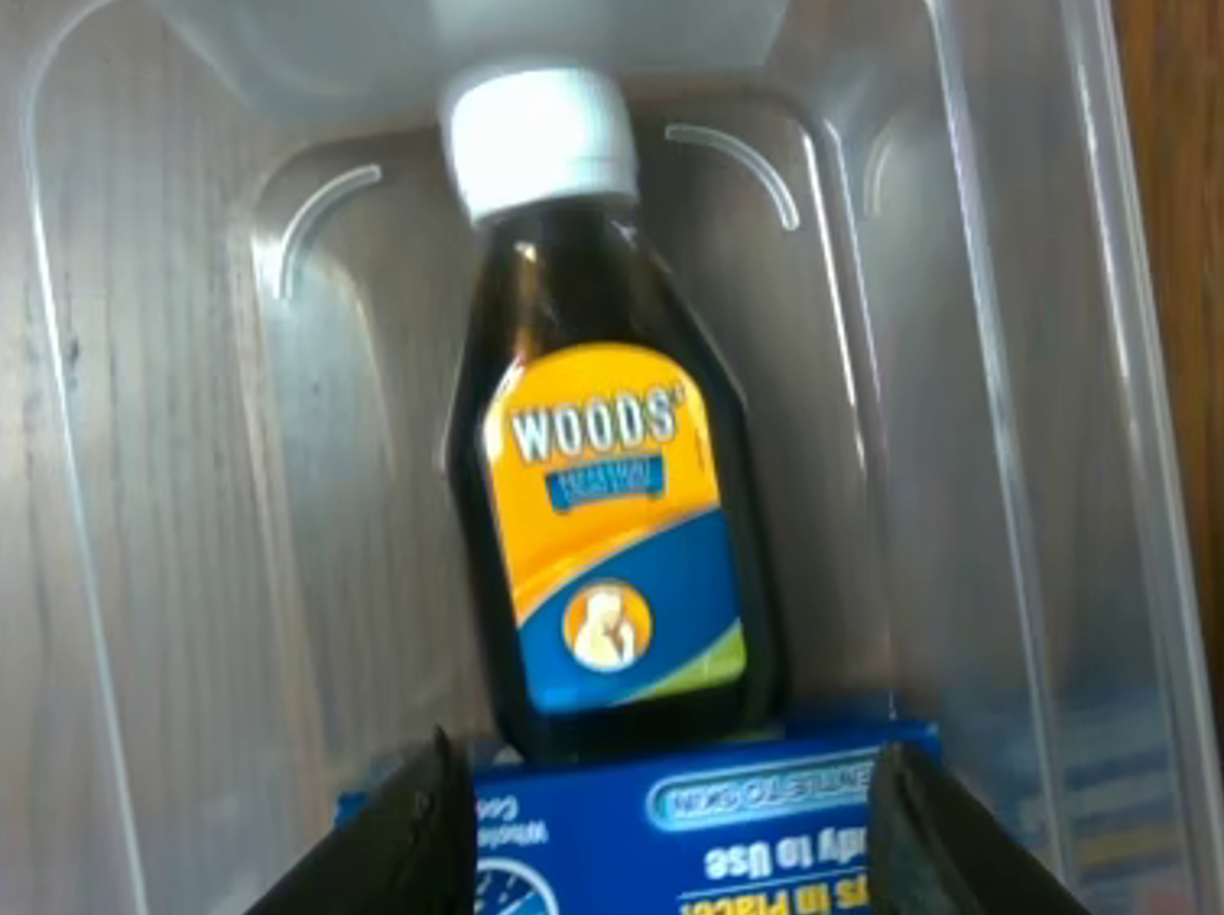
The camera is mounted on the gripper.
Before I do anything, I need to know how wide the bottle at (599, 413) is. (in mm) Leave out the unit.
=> 47
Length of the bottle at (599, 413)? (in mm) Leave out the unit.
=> 112
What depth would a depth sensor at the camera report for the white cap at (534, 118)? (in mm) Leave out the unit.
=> 173
